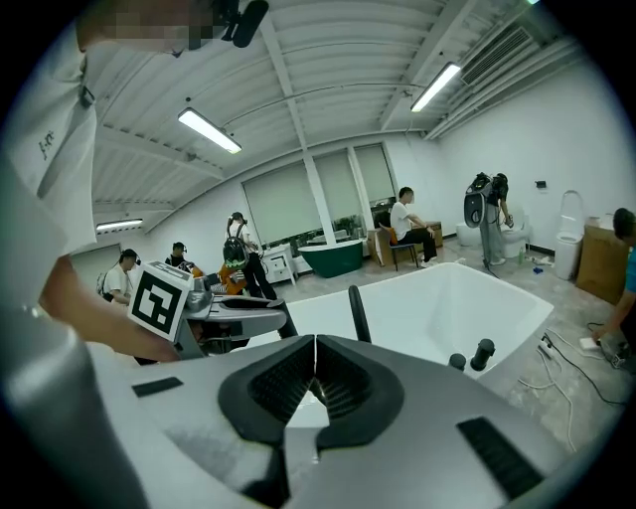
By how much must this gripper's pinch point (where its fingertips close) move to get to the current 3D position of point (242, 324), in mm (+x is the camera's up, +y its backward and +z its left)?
(-27, -54, 83)

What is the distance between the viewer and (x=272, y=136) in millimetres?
2162

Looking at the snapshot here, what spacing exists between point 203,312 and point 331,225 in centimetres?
305.5

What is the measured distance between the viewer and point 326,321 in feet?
2.795

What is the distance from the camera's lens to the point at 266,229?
3236mm

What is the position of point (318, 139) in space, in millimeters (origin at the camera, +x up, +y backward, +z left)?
(2275, -2463, -5)

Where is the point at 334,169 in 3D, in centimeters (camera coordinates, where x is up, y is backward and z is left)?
(189.3, -294.7, -34.6)

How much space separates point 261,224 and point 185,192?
2.054 meters

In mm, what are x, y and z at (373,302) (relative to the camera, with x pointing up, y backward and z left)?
(-273, -862, -332)

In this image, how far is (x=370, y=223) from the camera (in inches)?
120.57

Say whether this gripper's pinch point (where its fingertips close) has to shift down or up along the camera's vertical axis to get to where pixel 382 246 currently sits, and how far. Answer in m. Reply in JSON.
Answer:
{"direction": "up", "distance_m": 0.254}

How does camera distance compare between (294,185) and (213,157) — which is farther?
(294,185)

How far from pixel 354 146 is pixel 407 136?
4.225 ft

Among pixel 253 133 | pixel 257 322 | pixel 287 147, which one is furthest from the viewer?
pixel 287 147

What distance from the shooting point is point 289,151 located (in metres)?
2.525

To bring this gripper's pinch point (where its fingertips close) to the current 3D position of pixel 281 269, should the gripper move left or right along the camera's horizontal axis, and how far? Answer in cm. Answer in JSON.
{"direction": "left", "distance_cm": 69.8}

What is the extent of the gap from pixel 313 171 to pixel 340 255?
5.987 ft

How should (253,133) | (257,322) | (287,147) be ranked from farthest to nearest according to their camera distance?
(287,147), (253,133), (257,322)

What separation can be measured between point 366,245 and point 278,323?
3.104 meters

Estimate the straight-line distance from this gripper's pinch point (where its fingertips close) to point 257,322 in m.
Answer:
0.098

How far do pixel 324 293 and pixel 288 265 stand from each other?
38.24 inches

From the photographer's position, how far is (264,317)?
177mm

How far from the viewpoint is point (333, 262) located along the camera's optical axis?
2.649m

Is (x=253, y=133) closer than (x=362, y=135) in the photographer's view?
Yes

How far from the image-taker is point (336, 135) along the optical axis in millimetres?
2425

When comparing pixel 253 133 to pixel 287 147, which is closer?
pixel 253 133

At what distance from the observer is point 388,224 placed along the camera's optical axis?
3135 mm
